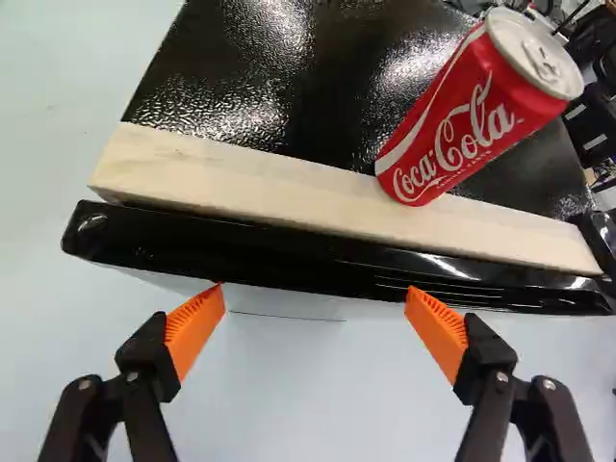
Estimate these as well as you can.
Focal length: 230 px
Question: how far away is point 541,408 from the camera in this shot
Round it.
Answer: Depth: 9 cm.

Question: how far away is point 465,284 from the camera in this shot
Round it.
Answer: Depth: 19 cm.

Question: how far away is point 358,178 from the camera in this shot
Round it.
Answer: Depth: 19 cm.

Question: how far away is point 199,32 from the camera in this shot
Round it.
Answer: Depth: 21 cm.

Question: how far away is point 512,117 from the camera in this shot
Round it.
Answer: Depth: 11 cm.

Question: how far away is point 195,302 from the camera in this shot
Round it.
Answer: Depth: 15 cm.

